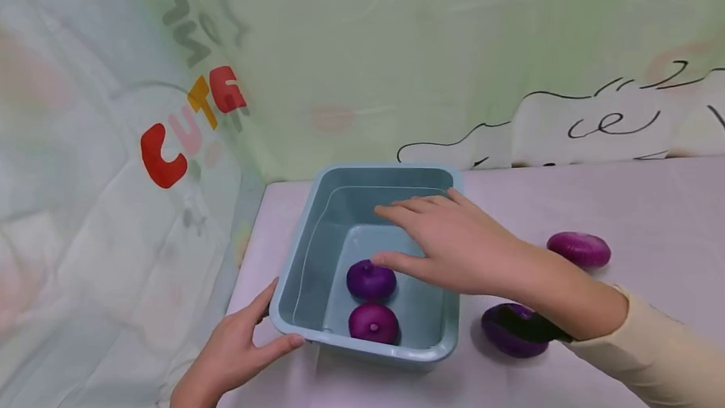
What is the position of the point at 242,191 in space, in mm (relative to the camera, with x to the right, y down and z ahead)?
(-247, -28, 762)

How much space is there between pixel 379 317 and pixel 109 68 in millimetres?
537

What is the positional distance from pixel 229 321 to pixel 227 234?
0.264m

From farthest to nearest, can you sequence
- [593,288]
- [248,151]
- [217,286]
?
[248,151], [217,286], [593,288]

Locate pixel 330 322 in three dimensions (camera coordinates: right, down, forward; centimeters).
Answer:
(-5.4, 21.8, 65.2)

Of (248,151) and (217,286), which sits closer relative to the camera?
(217,286)

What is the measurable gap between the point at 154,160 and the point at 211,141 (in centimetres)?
14.7

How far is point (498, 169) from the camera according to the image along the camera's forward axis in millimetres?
826

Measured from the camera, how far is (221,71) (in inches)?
25.27

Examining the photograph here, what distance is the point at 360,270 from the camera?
0.651m

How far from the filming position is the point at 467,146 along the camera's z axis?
0.788m

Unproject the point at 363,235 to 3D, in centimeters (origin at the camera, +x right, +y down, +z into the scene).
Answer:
(-0.1, 6.7, 76.7)

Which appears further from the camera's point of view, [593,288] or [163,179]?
[163,179]

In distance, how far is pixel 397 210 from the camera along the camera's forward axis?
428 millimetres

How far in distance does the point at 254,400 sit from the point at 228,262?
26.2 cm

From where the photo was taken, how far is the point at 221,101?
68.0 cm

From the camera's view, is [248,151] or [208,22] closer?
[208,22]

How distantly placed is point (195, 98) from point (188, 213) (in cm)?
21.5

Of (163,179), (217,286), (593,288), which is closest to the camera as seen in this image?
(593,288)

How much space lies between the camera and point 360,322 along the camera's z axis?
590 mm

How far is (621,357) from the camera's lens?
0.327 metres

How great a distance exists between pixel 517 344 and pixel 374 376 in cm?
20.6

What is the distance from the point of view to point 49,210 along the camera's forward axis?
1.123 ft
